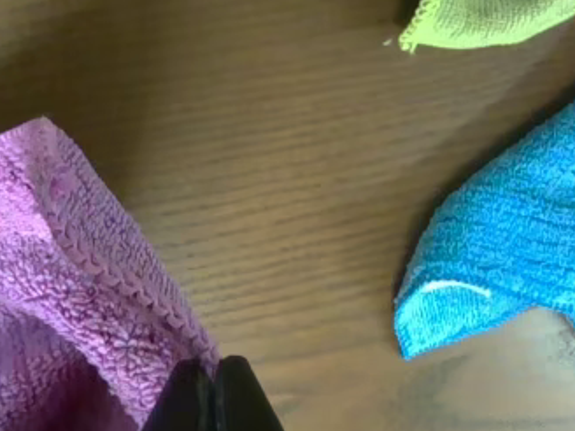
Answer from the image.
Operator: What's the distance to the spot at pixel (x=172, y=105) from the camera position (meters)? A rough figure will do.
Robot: 0.18 m
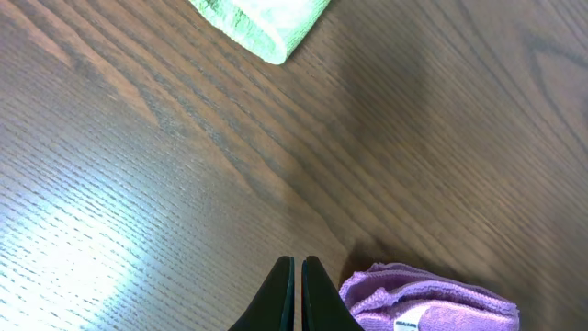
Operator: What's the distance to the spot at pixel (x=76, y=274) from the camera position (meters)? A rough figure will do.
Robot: 0.18 m
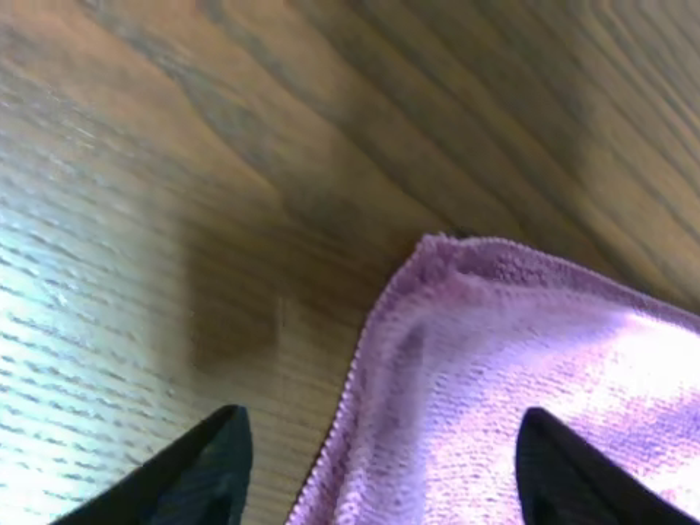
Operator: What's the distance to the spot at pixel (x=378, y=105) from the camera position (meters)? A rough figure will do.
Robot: 0.12 m
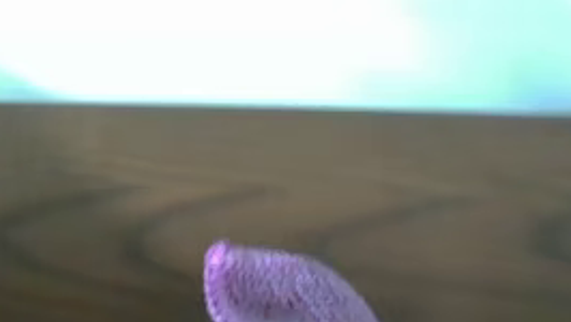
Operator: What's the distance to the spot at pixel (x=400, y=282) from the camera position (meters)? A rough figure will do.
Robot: 0.39 m
